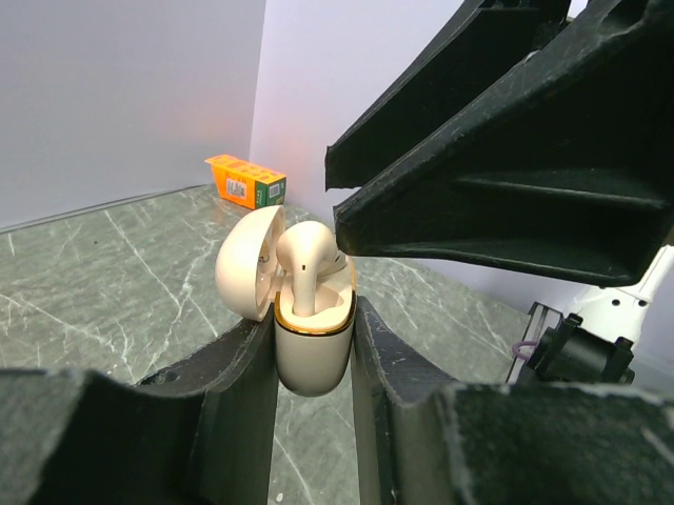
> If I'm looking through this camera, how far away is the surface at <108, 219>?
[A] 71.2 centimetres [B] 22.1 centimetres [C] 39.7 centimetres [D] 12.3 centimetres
[A] 71.2 centimetres
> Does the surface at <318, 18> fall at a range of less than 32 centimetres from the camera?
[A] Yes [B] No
[B] No
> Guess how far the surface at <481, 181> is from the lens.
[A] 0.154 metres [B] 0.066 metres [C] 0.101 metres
[C] 0.101 metres
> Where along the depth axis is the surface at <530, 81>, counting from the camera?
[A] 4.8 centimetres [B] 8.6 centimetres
[B] 8.6 centimetres
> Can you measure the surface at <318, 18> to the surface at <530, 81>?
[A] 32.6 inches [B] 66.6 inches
[A] 32.6 inches
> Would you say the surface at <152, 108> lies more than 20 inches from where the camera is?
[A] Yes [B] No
[A] Yes
